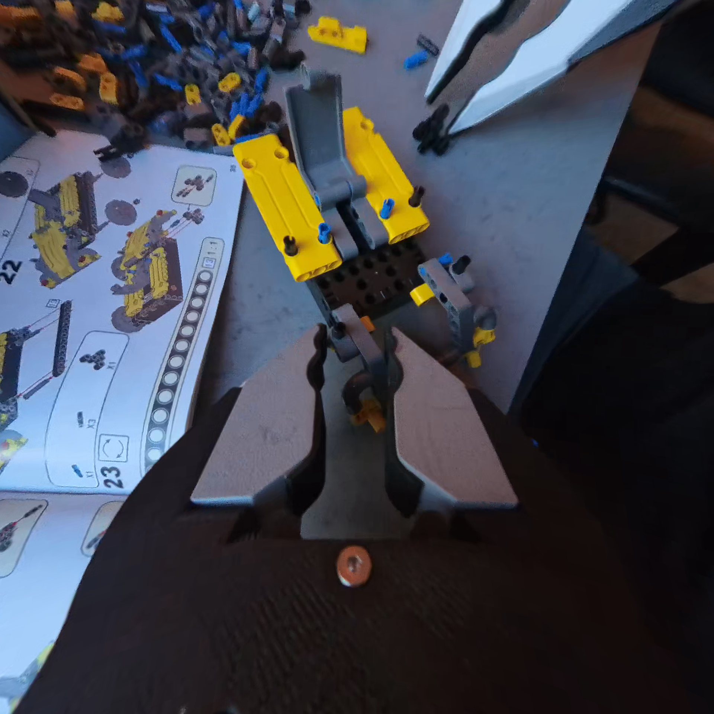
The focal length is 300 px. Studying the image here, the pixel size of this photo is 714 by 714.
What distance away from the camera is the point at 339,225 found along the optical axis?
0.453 feet

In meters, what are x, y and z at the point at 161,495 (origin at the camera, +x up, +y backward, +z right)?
(-0.030, -0.064, -0.042)

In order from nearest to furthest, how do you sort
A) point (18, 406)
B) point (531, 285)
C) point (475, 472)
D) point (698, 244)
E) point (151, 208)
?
point (475, 472), point (18, 406), point (151, 208), point (531, 285), point (698, 244)

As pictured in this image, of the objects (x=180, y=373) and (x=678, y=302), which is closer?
(x=180, y=373)

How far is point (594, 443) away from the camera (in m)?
0.20

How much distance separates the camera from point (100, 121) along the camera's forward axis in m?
0.16

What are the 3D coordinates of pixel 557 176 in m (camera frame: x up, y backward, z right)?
(0.124, -0.206, 0.138)

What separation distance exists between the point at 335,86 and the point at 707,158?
0.37 meters

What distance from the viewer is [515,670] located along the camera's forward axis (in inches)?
1.56

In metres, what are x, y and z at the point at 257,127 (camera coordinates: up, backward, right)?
(0.134, -0.175, -0.058)

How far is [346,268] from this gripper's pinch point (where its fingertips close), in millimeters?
29

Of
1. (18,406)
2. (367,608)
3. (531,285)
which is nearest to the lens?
(367,608)

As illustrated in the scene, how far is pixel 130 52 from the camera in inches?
6.74

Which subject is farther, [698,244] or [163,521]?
[698,244]

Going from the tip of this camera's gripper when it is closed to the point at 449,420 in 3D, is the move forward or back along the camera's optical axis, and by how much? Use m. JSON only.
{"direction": "back", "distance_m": 0.070}

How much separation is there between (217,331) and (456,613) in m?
0.15

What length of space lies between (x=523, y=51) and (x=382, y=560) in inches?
9.37

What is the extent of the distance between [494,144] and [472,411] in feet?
0.68

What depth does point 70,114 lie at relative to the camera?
0.542 ft

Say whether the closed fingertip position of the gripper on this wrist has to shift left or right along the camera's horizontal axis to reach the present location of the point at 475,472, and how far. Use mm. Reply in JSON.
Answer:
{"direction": "right", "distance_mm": 28}

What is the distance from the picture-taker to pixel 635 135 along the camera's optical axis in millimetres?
271

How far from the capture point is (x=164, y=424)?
0.13 meters

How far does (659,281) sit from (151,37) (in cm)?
54.0

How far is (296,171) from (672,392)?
24.2cm

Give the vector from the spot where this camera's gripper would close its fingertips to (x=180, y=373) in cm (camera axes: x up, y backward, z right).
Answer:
(-2.2, 1.7, -8.0)

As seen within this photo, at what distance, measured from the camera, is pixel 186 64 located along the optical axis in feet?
0.58

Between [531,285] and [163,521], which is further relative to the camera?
[531,285]
